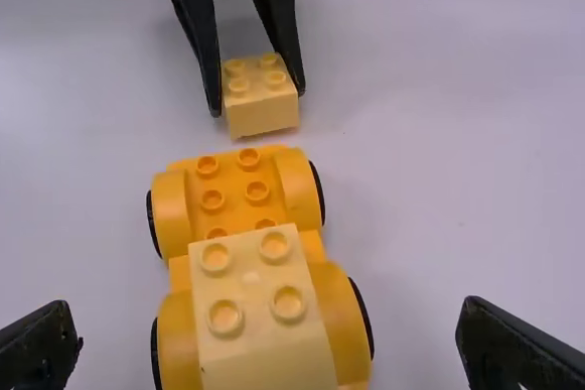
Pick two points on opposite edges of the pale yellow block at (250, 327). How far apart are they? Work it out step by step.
Real size ≈ 3.0 cm
Endpoints: (198, 336), (320, 317)
Size in pixels = √((320 − 198)² + (336 − 317)²) = 123 px
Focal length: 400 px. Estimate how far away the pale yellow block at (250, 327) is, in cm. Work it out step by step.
Distance from the camera = focal length × real size / size in pixels = 400 × 3.0 / 123 = 9.8 cm
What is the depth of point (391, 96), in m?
0.20
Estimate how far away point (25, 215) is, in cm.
16.8
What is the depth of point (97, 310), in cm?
14.1
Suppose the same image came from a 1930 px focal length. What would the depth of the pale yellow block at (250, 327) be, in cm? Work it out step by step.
Distance from the camera = focal length × real size / size in pixels = 1930 × 3.0 / 123 = 47.1 cm
